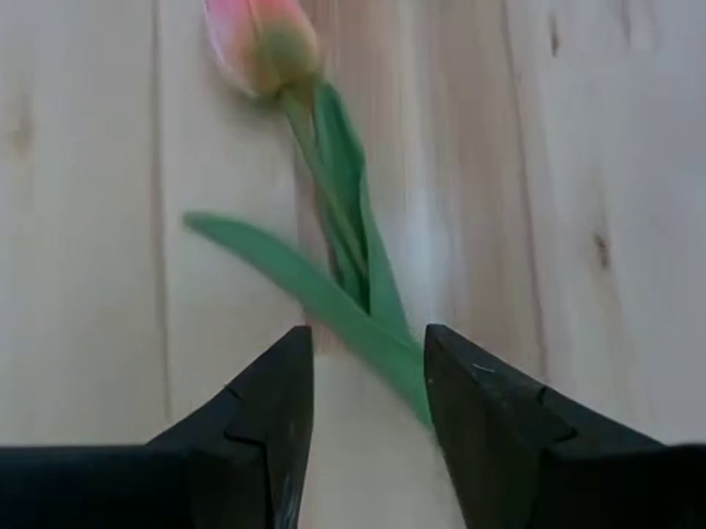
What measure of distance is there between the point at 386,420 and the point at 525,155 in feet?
0.335

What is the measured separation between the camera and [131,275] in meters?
0.152

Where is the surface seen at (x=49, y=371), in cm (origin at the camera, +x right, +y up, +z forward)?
(-9.8, -3.5, 14.7)

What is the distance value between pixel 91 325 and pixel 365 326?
8.9 centimetres

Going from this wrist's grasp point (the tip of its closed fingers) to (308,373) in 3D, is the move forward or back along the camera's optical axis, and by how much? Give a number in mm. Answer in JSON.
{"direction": "back", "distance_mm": 24}

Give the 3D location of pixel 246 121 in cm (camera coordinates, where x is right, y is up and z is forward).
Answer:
(-3.7, 4.9, 16.1)

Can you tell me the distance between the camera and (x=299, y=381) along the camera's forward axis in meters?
0.078

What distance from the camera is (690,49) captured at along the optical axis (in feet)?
0.581

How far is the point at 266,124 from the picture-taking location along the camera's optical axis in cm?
16.1

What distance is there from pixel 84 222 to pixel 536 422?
14.8 centimetres

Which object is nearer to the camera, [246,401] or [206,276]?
[246,401]

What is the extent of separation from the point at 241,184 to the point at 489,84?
0.093 metres

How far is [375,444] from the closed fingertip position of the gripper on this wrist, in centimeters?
5.9

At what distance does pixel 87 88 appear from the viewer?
6.21 inches

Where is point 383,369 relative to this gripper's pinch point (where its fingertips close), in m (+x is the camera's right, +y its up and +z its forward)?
(0.006, -0.015, 0.046)

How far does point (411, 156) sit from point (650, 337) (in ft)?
0.331

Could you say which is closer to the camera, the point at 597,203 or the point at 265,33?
the point at 265,33

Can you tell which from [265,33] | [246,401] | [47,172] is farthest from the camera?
[47,172]

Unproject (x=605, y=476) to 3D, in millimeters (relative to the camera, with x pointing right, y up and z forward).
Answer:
(25, -21, 49)

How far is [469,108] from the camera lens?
0.551ft

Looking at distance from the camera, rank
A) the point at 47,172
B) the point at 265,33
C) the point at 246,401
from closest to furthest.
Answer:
1. the point at 246,401
2. the point at 265,33
3. the point at 47,172

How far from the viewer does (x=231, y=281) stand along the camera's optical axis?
6.10 inches

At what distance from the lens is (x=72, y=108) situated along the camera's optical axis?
0.157 meters

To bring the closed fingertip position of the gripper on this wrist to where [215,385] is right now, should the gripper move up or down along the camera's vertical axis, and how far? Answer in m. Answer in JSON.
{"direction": "down", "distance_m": 0.020}

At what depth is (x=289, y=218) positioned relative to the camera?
0.520 ft

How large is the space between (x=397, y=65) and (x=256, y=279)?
0.089 m

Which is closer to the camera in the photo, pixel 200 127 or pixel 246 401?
pixel 246 401
